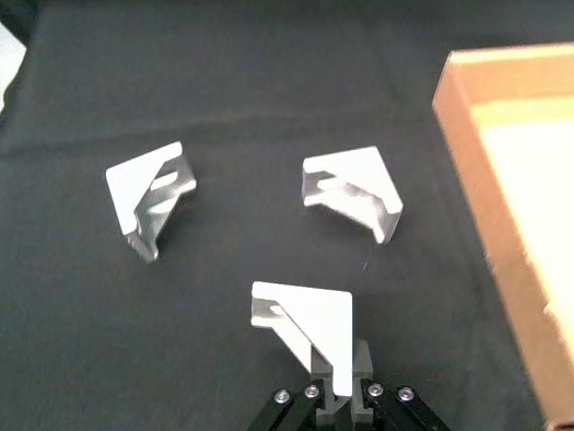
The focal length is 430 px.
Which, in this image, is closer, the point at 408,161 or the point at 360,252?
the point at 360,252

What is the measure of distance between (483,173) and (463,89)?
5.3 cm

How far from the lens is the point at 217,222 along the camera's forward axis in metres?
0.241

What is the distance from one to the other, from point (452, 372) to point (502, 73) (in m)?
0.180

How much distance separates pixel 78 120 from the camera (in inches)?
10.89

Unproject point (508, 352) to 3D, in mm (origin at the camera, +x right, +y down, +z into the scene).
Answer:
(107, 66, 205)

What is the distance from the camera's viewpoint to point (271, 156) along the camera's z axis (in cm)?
26.2

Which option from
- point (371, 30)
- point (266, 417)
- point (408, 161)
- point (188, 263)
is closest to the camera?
point (266, 417)

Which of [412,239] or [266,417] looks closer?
[266,417]

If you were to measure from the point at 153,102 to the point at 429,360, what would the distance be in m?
0.226

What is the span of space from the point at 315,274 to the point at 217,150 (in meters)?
0.099

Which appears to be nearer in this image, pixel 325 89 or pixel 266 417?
pixel 266 417

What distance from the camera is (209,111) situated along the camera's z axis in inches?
11.00

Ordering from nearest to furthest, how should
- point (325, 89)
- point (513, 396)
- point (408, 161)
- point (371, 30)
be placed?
point (513, 396), point (408, 161), point (325, 89), point (371, 30)

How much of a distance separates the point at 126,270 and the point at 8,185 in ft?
0.310

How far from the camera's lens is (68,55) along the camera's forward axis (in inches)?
12.02

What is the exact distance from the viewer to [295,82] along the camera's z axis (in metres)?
0.290

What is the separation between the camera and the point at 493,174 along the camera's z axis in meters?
0.210

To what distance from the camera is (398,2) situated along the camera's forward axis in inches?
13.01

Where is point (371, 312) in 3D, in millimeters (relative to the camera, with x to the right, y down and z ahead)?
(42, 49, 216)

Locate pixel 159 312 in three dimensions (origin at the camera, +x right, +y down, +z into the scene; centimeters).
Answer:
(-6.3, 4.8, 21.9)

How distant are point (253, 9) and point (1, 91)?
1.214m

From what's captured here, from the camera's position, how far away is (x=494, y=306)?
21.6 cm
